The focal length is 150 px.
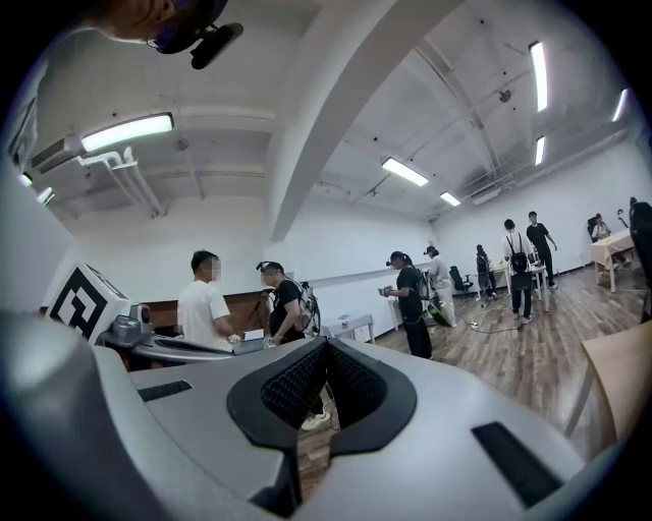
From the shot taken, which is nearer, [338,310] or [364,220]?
[338,310]

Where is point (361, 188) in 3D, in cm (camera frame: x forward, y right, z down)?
(296.2, 67.8, -150.1)

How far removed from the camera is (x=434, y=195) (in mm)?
3763

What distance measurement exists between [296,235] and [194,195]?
1.824 meters

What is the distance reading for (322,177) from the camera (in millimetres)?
2511

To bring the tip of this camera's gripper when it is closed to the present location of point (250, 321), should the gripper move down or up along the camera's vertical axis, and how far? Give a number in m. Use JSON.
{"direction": "down", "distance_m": 0.800}

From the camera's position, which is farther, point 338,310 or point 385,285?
point 385,285

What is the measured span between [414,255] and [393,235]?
942mm

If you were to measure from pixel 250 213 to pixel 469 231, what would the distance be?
5.875 m

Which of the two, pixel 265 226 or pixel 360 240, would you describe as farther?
pixel 360 240

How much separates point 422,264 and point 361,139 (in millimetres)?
3695

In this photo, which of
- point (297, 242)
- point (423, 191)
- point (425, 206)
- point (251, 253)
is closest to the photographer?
point (251, 253)

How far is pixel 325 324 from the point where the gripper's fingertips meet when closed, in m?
2.131

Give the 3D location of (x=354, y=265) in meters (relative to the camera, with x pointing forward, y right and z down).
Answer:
(2.905, 0.492, 0.080)

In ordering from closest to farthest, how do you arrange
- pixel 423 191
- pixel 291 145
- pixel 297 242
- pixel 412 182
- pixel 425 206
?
pixel 291 145 → pixel 297 242 → pixel 412 182 → pixel 423 191 → pixel 425 206

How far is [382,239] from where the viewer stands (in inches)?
136.47

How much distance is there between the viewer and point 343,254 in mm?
2836

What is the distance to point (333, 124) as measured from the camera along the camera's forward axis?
2.370ft

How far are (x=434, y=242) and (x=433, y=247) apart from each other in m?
2.593

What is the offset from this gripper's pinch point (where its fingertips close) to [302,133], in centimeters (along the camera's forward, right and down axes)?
(73.2, -16.8, -90.2)

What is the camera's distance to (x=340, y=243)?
2.859 metres

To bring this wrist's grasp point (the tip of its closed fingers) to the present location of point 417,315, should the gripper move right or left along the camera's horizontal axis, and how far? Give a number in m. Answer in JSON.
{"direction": "right", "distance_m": 1.055}

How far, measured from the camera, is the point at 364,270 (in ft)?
9.857

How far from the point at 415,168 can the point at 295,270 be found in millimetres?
3148

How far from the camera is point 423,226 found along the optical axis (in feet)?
15.081

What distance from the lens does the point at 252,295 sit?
2021 millimetres

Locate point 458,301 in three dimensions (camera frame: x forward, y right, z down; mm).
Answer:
(3793, 4023, 1259)
